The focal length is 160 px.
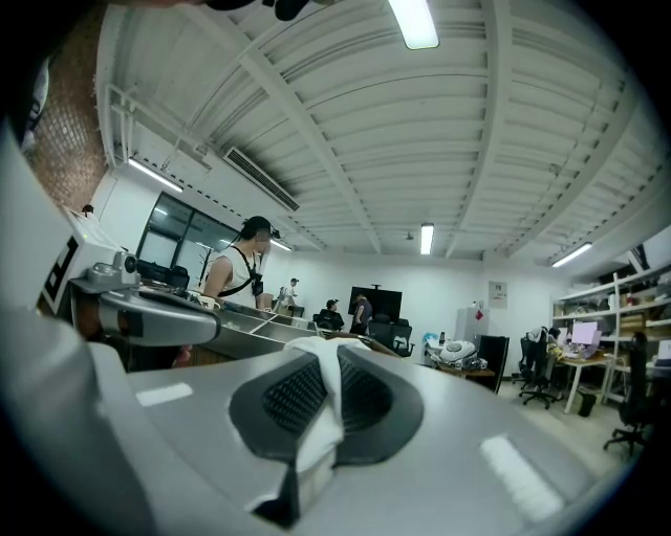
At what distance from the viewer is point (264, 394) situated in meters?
0.049

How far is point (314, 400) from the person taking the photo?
7.7 centimetres

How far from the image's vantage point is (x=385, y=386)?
6.0 centimetres

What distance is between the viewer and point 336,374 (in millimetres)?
85

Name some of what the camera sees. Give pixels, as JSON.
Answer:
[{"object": "cloth", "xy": [330, 404]}]

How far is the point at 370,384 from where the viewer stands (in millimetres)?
67

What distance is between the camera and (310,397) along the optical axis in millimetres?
75

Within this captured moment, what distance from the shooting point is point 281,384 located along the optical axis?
5.8cm

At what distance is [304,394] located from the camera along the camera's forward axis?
0.071 meters
